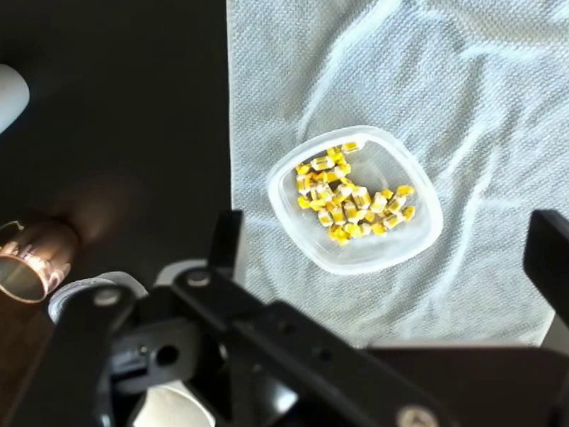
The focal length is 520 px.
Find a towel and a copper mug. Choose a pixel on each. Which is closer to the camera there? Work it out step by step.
Towel: pixel (473, 38), depth ≈ 48.9 cm
Copper mug: pixel (29, 268), depth ≈ 71.0 cm
Depths: 48.9 < 71.0
Closer to the camera: towel
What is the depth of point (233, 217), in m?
0.152
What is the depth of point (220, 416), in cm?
10.6
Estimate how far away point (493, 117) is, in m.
0.529
